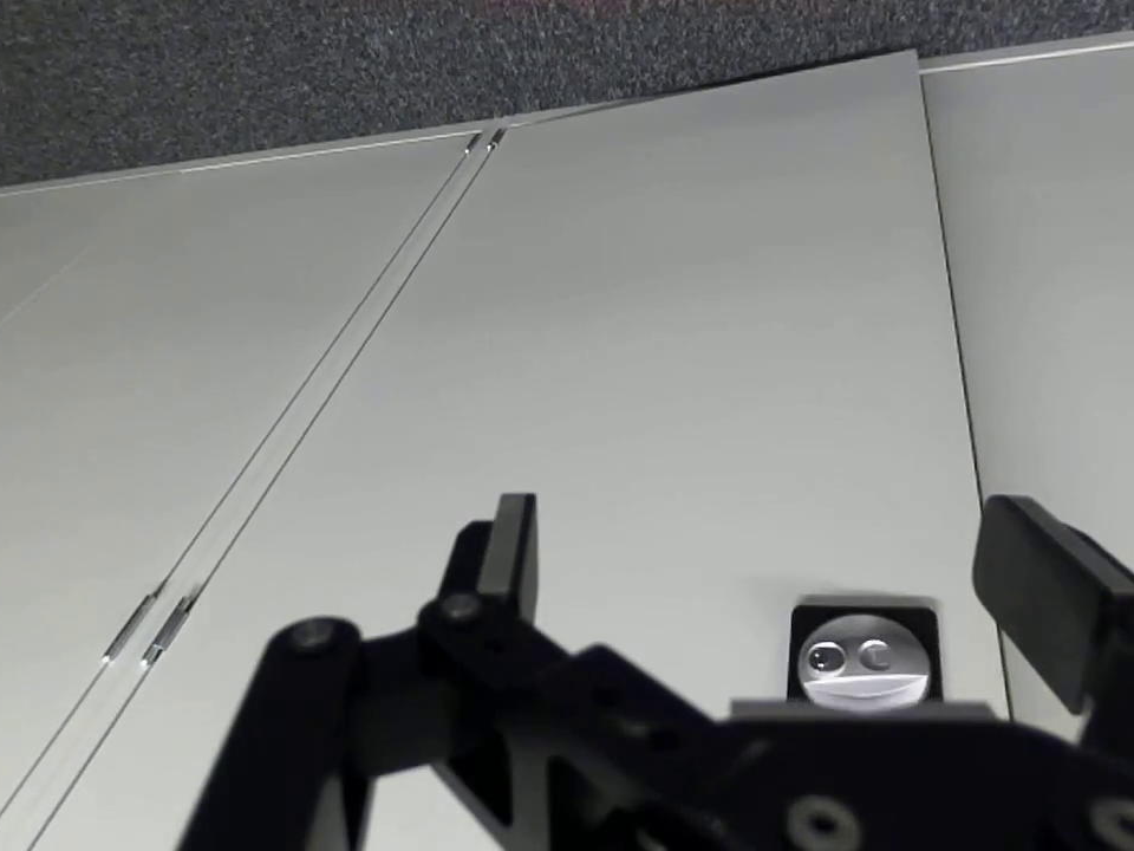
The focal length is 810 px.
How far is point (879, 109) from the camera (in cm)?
103.7
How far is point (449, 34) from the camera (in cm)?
129.7
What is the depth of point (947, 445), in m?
0.61
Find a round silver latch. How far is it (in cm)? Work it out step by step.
Position in the image: (867, 666)
Opposite edges: (800, 663), (930, 663)
Span in pixels = 930 − 800 = 130 px
Real span ≈ 7.4 cm
Depth = focal length × real span / span in pixels = 810 × 7.4 / 130 = 46.1 cm
